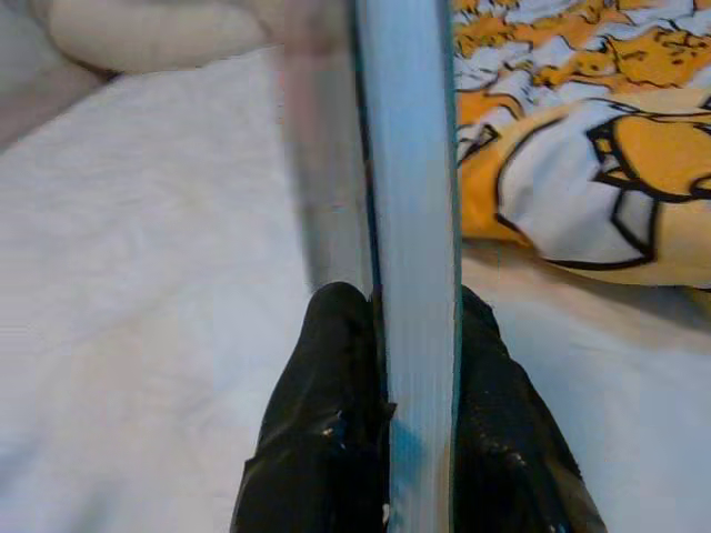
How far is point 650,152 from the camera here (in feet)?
0.852

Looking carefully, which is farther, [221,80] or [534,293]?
[221,80]

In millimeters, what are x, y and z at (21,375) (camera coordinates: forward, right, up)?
(352, -255, -89)

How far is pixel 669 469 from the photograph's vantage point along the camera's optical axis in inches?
8.28

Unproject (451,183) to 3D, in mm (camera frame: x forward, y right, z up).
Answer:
(62, 14, 11)

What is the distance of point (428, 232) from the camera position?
6.2 cm

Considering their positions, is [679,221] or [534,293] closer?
[679,221]

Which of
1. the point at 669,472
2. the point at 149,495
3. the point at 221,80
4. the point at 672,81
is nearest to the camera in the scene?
the point at 669,472

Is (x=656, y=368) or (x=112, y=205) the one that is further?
(x=112, y=205)

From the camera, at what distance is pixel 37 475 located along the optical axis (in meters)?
0.282

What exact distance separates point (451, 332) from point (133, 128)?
86.8cm

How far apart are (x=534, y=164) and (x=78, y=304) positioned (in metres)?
0.397

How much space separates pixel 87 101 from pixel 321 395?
43.78 inches

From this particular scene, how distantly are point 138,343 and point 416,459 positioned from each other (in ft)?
1.109

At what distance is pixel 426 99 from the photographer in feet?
0.200

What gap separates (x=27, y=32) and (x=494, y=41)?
98.8 cm

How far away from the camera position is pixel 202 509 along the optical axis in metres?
0.246

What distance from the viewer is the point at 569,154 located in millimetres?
282

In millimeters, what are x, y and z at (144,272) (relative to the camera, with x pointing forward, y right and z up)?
(428, -195, -11)

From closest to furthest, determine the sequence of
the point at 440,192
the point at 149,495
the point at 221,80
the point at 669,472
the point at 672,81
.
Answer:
the point at 440,192 < the point at 669,472 < the point at 149,495 < the point at 672,81 < the point at 221,80

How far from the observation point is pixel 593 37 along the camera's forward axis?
62.8 centimetres

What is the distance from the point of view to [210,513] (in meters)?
0.243

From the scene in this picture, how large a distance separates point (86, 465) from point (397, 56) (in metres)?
0.317
